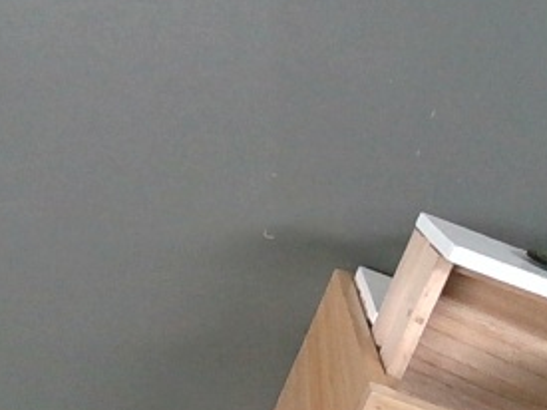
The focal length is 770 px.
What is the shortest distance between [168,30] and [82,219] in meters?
0.155

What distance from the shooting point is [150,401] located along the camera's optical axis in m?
0.609

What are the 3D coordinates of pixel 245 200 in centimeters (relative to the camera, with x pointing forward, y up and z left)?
(57.5, 0.3, 2.2)

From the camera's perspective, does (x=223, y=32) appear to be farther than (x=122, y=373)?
No

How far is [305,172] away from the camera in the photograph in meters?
0.570

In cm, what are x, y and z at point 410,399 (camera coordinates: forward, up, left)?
(38.4, -9.6, -6.7)

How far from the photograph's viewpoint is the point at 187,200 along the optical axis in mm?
574

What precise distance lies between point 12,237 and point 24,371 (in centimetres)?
11.1

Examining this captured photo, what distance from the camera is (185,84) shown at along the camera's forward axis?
0.556 metres

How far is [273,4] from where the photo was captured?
21.45 inches

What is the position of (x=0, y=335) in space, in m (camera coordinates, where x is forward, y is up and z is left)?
(0.596, -0.104, 0.217)

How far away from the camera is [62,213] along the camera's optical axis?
57.5 centimetres

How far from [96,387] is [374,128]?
11.68 inches

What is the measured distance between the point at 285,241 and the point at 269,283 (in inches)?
1.38

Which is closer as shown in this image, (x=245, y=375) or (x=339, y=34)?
(x=339, y=34)

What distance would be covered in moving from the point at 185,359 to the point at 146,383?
0.127 ft

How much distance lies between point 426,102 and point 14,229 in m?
0.320

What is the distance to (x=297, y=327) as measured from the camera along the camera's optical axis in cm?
59.6

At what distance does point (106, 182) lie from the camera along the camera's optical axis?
570 millimetres

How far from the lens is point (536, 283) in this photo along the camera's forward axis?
37.8cm
